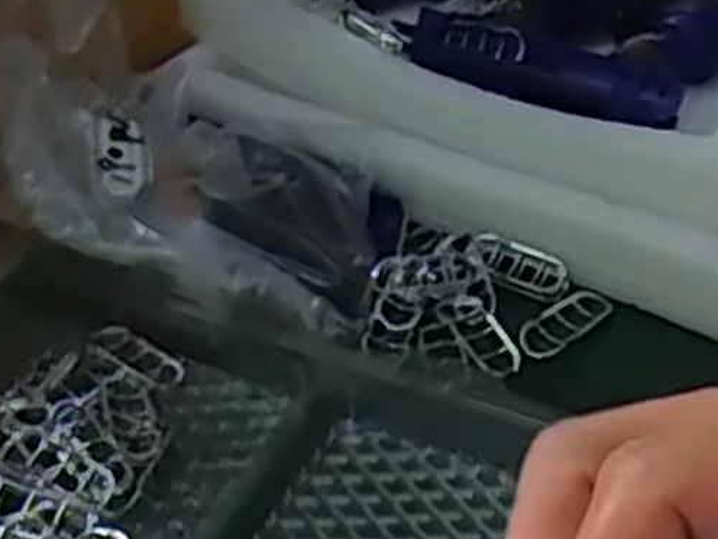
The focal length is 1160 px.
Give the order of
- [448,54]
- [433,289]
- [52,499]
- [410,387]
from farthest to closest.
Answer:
1. [448,54]
2. [433,289]
3. [410,387]
4. [52,499]

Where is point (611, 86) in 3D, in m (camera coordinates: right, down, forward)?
(0.124, -0.090, 0.564)

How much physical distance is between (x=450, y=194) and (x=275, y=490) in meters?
0.182

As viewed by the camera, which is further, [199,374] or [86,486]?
[199,374]

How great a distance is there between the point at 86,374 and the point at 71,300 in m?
0.052

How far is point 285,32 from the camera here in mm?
676

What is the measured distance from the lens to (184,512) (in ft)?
1.552

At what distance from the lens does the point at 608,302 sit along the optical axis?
0.550 metres

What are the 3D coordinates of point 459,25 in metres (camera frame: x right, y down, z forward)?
(0.055, -0.134, 0.637)

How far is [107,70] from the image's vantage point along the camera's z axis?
0.624 m

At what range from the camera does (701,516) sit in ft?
0.631

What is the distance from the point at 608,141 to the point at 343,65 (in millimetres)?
171

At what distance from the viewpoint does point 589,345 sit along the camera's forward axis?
0.531 meters

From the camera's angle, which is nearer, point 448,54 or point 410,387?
point 410,387

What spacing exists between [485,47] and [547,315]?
0.531 ft

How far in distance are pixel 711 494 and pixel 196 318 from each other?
0.376 metres

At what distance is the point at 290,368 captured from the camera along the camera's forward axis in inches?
20.16

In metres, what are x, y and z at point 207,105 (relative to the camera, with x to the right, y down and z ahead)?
(-0.084, -0.091, 0.648)

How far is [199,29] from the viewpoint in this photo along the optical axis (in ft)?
2.347

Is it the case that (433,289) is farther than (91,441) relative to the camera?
Yes

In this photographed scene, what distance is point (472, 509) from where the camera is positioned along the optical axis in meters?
0.460

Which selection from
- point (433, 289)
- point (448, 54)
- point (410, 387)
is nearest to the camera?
point (410, 387)

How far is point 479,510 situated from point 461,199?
0.178 metres
